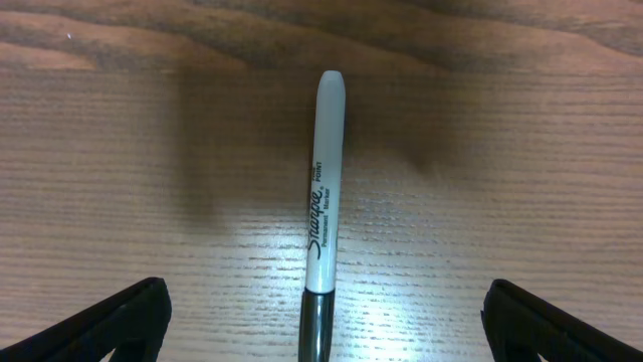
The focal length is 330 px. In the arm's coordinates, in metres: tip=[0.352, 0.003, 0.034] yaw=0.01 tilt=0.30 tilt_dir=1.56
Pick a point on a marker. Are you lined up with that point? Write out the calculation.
Marker: at (317, 300)
Spot straight below the gripper: (321, 252)
Offset right in the picture ≈ -0.001 m
Offset up in the picture ≈ -0.021 m
Picture right, in the arm's axes = (cos(yaw), sin(yaw)) = (cos(0.01), sin(0.01)) = (1.000, 0.010)
Picture up, in the arm's axes = (-sin(yaw), cos(yaw)) = (-0.010, 1.000)
Move = offset right × picture right + offset up × picture up = -0.001 × (1.000, 0.010) + (-0.021) × (-0.010, 1.000) = (-0.001, -0.021) m
Goal = tip + move = (0.352, 0.003) + (-0.001, -0.021) = (0.351, -0.018) m
Distance to move = √((-0.001)² + (-0.021)²) = 0.021 m
Lined up (within 0.02 m)? 0.021 ≥ 0.02, so no
